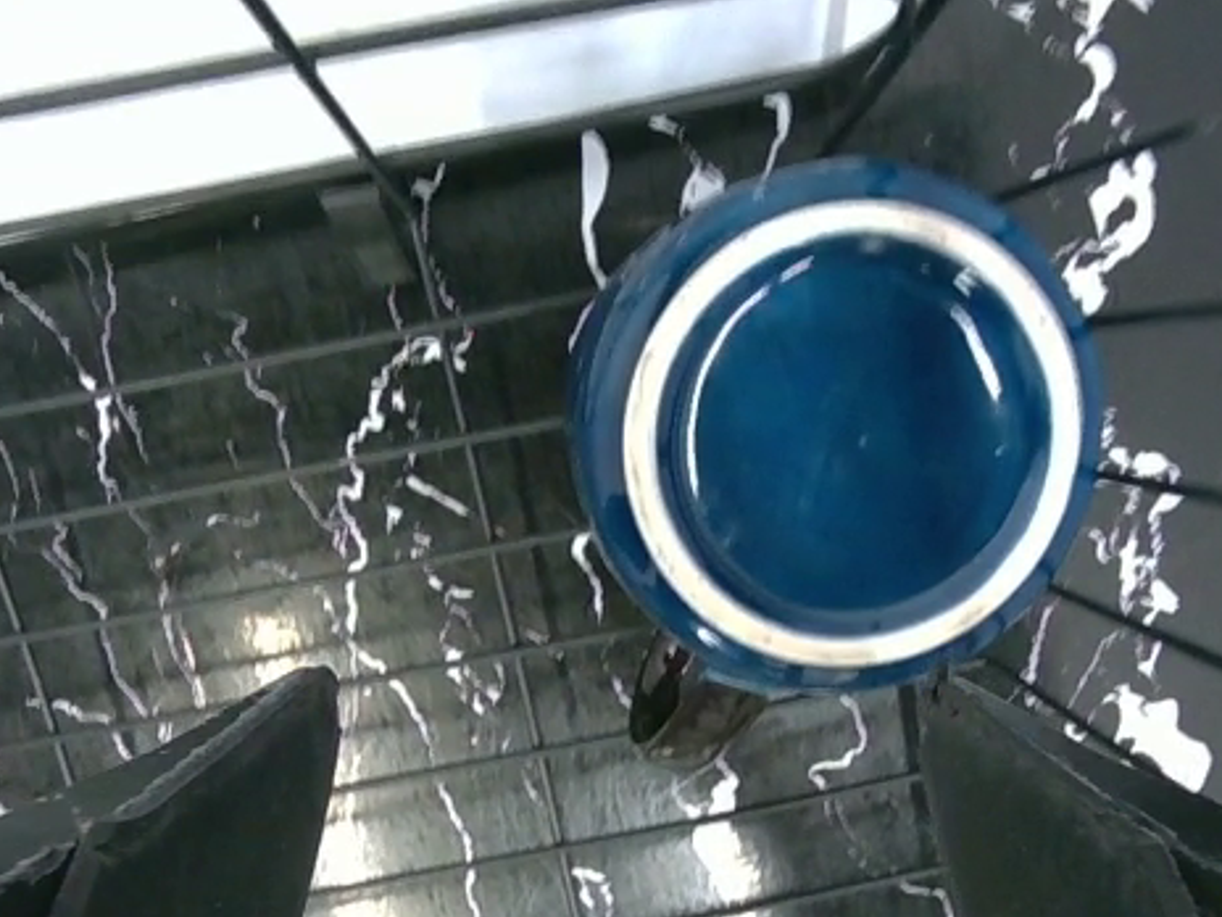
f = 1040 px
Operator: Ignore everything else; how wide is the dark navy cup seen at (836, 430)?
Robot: About 8.1 cm across.
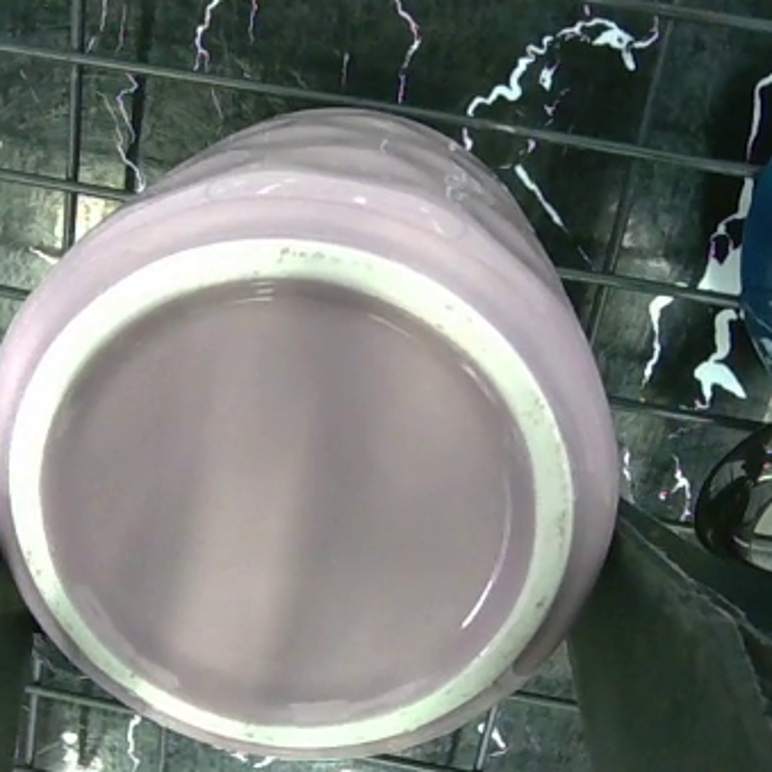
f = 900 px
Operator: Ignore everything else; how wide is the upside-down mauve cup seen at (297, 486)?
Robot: About 7.8 cm across.
